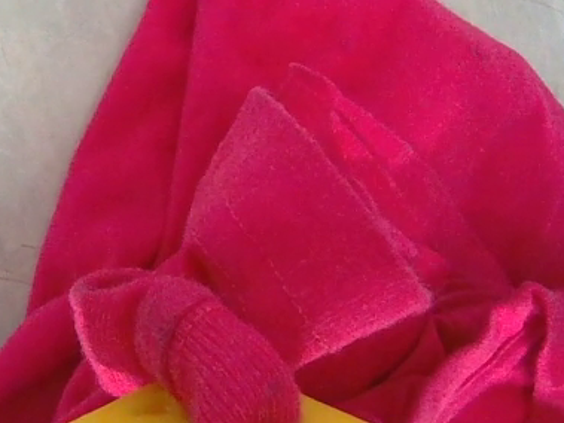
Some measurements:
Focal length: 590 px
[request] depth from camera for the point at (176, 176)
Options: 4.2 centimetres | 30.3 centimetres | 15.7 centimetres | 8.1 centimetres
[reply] 15.7 centimetres
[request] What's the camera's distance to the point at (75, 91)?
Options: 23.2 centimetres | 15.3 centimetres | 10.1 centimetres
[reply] 15.3 centimetres
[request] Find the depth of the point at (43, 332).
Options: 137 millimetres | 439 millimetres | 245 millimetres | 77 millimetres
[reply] 137 millimetres
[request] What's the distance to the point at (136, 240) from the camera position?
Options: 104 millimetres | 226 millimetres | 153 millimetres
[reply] 153 millimetres
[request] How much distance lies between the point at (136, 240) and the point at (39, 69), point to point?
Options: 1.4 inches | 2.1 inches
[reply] 2.1 inches
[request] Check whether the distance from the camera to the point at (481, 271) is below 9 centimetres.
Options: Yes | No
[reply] No
